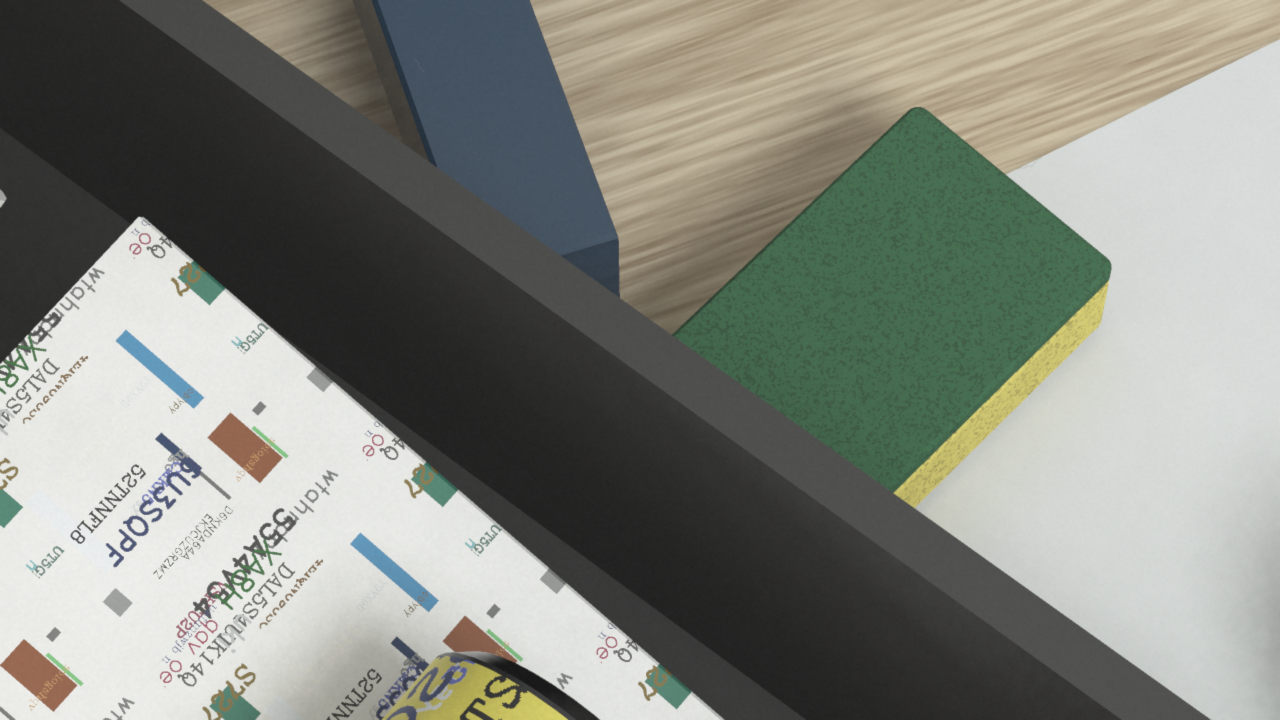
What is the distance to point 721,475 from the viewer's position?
3.020 feet

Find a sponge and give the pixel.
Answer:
(907, 307)

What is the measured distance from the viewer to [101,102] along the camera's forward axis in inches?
39.41

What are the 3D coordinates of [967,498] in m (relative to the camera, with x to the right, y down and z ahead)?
(0.073, 0.031, 1.027)

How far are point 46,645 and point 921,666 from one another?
0.174 meters

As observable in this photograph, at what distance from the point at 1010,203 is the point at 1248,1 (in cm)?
9.6

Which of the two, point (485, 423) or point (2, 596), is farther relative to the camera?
point (485, 423)

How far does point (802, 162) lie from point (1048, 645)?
0.210m

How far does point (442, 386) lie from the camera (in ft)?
3.260

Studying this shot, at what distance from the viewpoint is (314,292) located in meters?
1.003

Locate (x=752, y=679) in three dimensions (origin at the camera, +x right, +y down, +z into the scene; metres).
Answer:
(0.024, 0.069, 1.005)

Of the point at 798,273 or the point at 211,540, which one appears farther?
the point at 798,273

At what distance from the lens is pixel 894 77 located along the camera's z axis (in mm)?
1073

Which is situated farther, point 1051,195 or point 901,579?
point 1051,195

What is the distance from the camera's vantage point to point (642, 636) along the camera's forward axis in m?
1.010

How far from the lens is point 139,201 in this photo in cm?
103.6

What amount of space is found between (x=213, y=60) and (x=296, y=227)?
5.4cm

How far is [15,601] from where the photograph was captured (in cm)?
90.8
